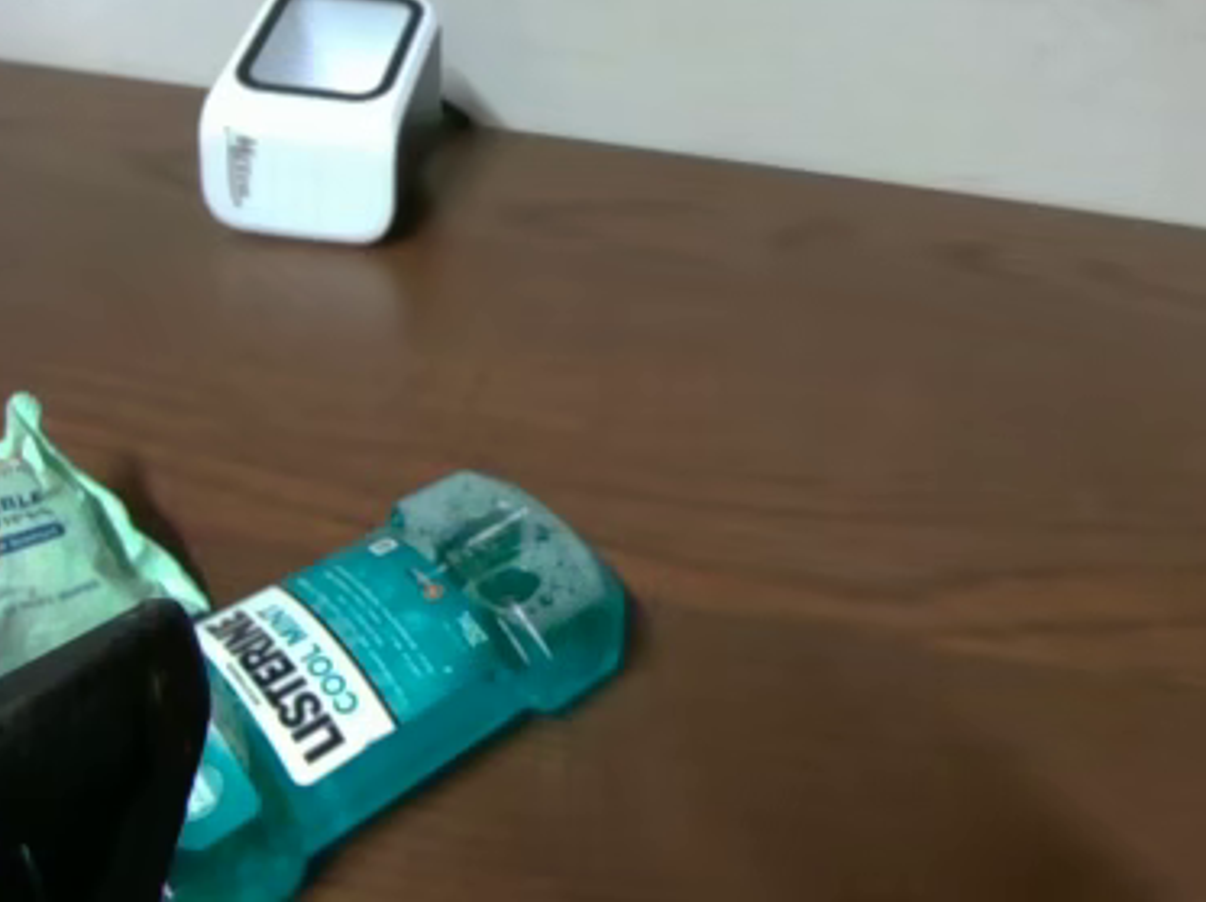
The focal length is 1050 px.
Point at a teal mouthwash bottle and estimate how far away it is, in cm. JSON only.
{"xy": [451, 628], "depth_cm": 26.4}
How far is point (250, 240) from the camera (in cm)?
47.8
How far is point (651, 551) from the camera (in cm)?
34.0
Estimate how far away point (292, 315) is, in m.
0.43
